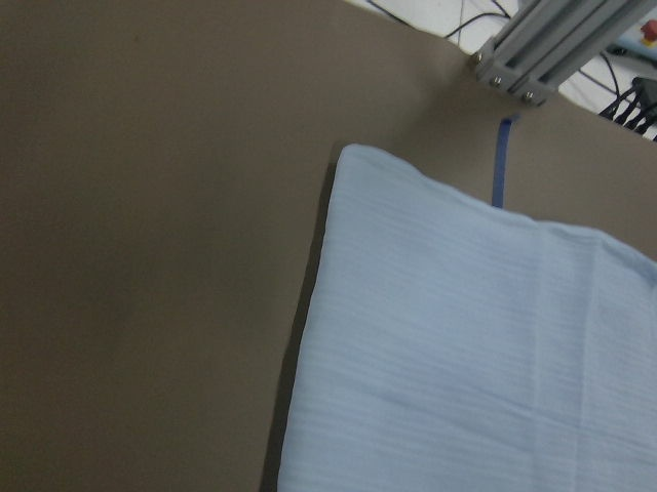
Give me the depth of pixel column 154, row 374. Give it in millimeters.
247
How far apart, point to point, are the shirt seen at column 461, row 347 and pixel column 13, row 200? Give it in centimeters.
27.6
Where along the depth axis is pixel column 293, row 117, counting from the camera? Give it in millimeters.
331
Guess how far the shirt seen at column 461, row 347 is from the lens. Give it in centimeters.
31.0
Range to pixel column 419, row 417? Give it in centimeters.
28.4
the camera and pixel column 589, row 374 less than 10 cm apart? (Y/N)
N
